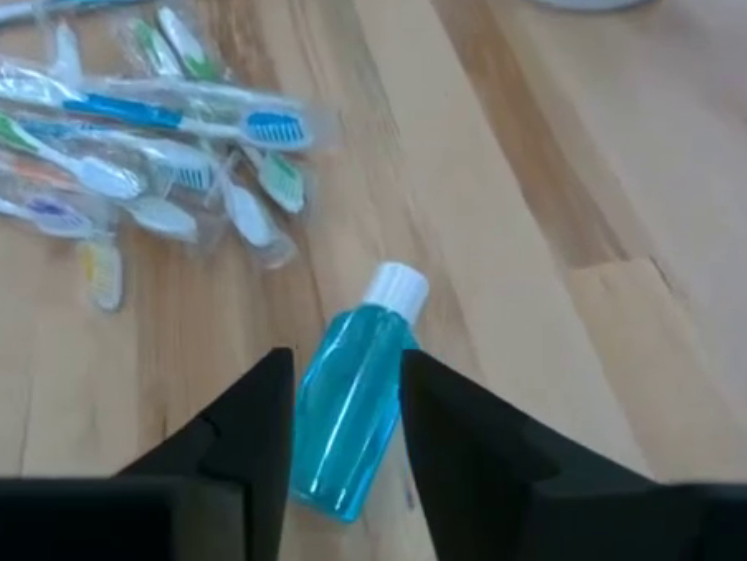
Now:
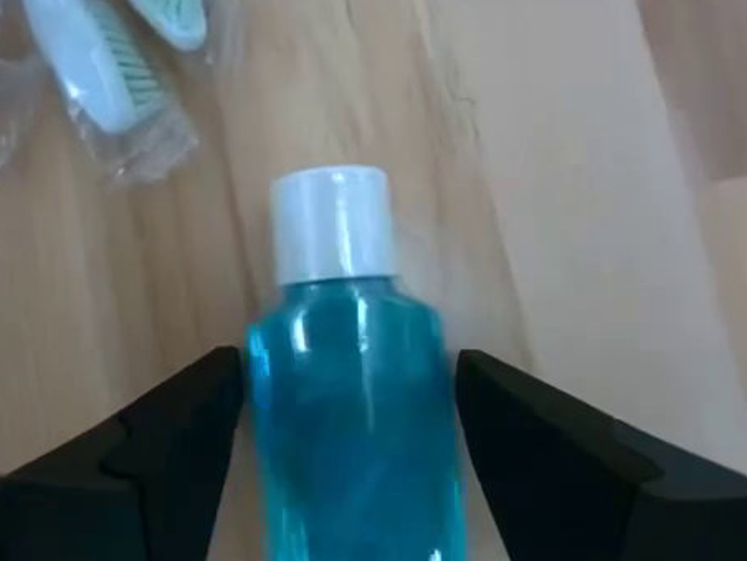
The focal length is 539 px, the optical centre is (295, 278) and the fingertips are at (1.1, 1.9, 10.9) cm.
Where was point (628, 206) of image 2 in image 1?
[527, 280]
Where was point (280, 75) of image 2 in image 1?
[337, 224]
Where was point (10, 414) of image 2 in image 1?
[196, 382]
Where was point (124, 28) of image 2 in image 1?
[266, 205]
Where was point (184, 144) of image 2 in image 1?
[290, 253]
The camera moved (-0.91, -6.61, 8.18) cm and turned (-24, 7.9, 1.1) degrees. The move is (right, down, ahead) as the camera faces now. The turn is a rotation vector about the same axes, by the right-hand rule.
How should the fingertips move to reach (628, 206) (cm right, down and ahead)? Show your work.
In image 1: (527, 280)
Lens distortion: small
With the camera's turn undone = (527, 280) rotated by (24, -7.9, -1.1) degrees = (457, 42)
Parallax in x = 457 - 628 = -171 px
Pixels from centre = 457 - 295 = 162 px
Depth = (focal length * move right - pixels from centre * move ahead) / parallax = (539 * (-0.91) - 162 * 8.18) / (-171) = (-490.49 - 1325.16) / (-171) = -1815.65 / (-171) = 10.6 cm
Right of the camera = (x - centre x) * depth / focal length = (628 - 295) * 10.6 / 539 = 6.5 cm
Down from the camera = (y - centre y) * depth / focal length = (206 - 278) * 10.6 / 539 = -1.4 cm
Offset = (right, down, depth) - fingertips = (6.5, -1.4, 10.6) - (1.1, 1.9, 10.9) = (5.4, -3.3, -0.3) cm
Would the fingertips close on that exact spot? no
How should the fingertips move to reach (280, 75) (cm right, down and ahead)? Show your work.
In image 1: (337, 224)
Lens distortion: small
With the camera's turn undone = (337, 224) rotated by (24, -7.9, -1.1) degrees = (258, -30)
Parallax in y = -30 - 75 = -105 px
Pixels from centre = -30 - 278 = -308 px
Depth = (focal length * move down - pixels from centre * move ahead) / parallax = (539 * (-6.61) - (-308) * 8.18) / (-105) = (-3562.79 - (-2519.44)) / (-105) = -1043.35 / (-105) = 9.9 cm
Right of the camera = (x - centre x) * depth / focal length = (280 - 295) * 9.9 / 539 = -0.3 cm
Down from the camera = (y - centre y) * depth / focal length = (75 - 278) * 9.9 / 539 = -3.7 cm
Offset = (right, down, depth) - fingertips = (-0.3, -3.7, 9.9) - (1.1, 1.9, 10.9) = (-1.4, -5.6, -1.0) cm
Would the fingertips close on that exact spot? no
